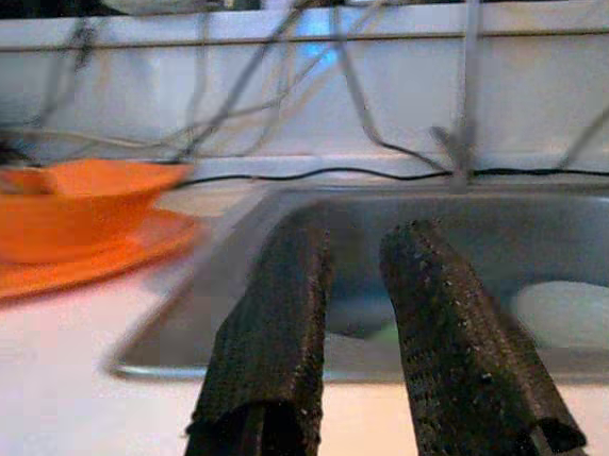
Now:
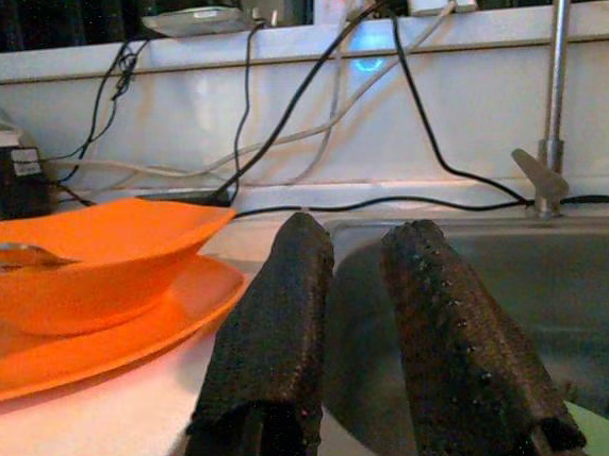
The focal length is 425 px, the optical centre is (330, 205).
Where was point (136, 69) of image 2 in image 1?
[95, 43]
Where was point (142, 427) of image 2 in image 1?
[113, 312]
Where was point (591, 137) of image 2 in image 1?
[500, 118]
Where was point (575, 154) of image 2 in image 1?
[487, 133]
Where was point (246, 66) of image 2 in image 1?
[200, 45]
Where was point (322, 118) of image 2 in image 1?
[269, 95]
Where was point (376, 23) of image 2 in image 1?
[318, 11]
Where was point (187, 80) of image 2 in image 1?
[144, 56]
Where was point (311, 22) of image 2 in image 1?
[260, 7]
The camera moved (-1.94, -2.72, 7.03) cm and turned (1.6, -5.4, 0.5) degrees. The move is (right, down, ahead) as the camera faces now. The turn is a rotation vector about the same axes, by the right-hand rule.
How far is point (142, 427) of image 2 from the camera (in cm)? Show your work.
Match in image 1: (113, 312)
Lens distortion: small
Corrected for the turn = (113, 312) rotated by (-1.6, 5.4, -0.5) degrees = (161, 322)
Parallax in y = 322 - 427 = -105 px
Pixels from centre = 322 - 205 = 117 px
Depth = (focal length · move down - pixels from centre · move ahead) / parallax = (425 · (-2.72) - 117 · 7.03) / (-105) = (-1156 - 822.51) / (-105) = -1978.51 / (-105) = 18.8 cm
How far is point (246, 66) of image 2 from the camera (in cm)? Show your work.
Match in image 1: (200, 45)
Lens distortion: small
Corrected for the turn = (200, 45) rotated by (-1.6, 5.4, -0.5) degrees = (242, 63)
Parallax in x = 242 - 246 = -4 px, too small to triangulate
Estimated depth ≈ 54.1 cm
